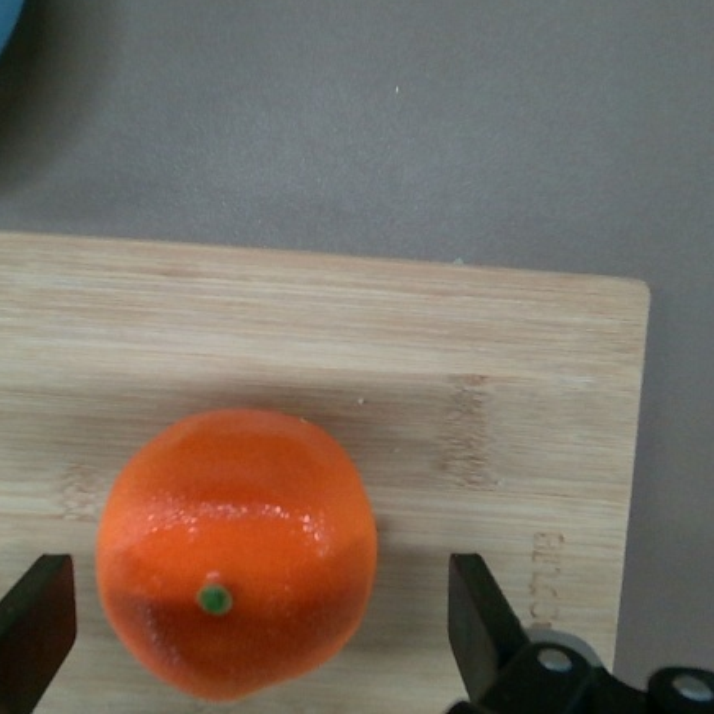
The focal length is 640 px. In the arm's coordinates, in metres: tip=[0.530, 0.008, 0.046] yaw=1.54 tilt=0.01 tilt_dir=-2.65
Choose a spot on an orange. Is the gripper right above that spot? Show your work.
Orange: pixel (236, 567)
Where the gripper would land: (263, 567)
Gap right in the picture ≈ -0.005 m
Gap up in the picture ≈ 0.008 m
Picture right, in the arm's axes = (cos(yaw), sin(yaw)) = (cos(1.54), sin(1.54)) = (0.031, 1.000)
Picture up, in the arm's axes = (-sin(yaw), cos(yaw)) = (-1.000, 0.031)
Move = gap right · picture right + gap up · picture up = -0.005 · (0.031, 1.000) + 0.008 · (-1.000, 0.031) = (-0.008, -0.005) m
Target = tip + move = (0.530, 0.008) + (-0.008, -0.005) = (0.522, 0.003) m
Distance to move = √((-0.008)² + (-0.005)²) = 0.009 m
Lined up (within 0.02 m)? 0.009 < 0.02, so yes
